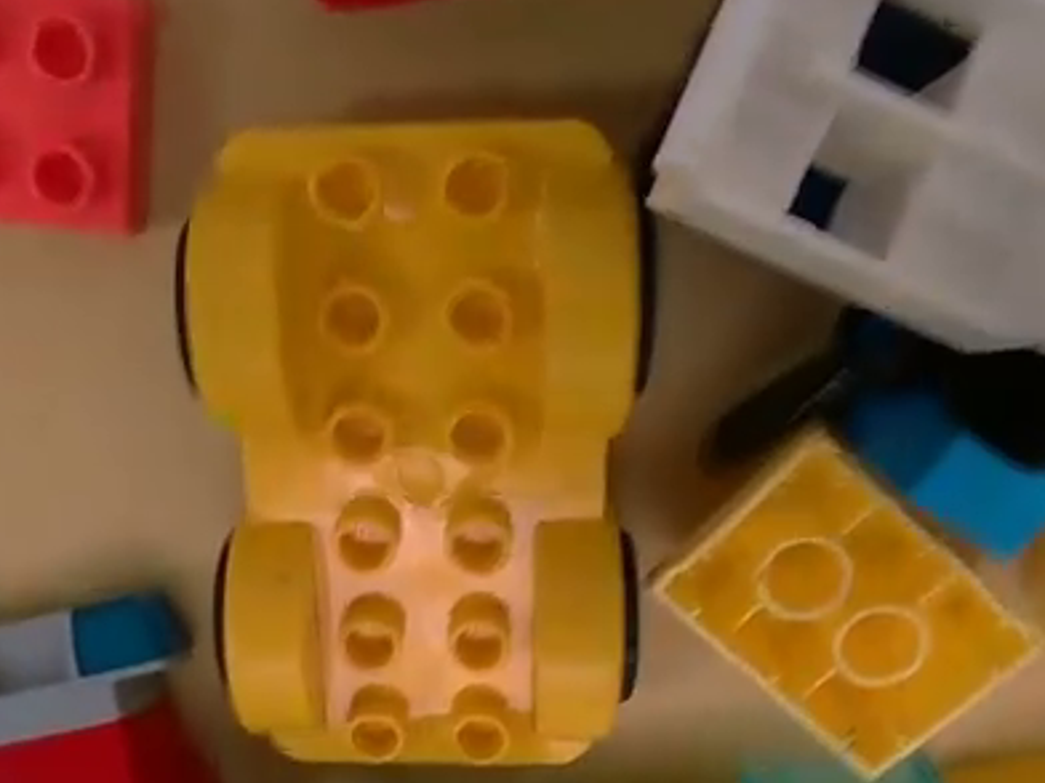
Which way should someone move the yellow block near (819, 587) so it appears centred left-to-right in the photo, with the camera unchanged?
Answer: left
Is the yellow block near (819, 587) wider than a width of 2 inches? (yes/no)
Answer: No
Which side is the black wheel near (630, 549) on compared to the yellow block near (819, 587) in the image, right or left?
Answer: left
